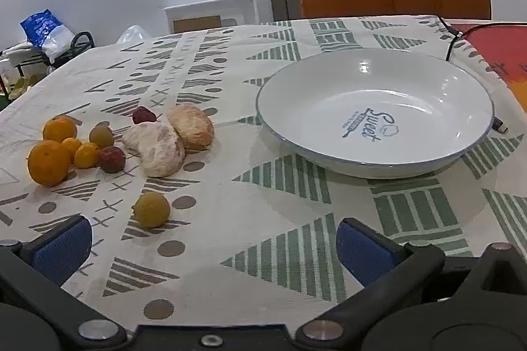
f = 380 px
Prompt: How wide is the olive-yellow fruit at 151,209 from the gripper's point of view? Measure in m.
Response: 0.026

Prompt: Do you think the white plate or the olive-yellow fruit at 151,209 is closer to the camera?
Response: olive-yellow fruit

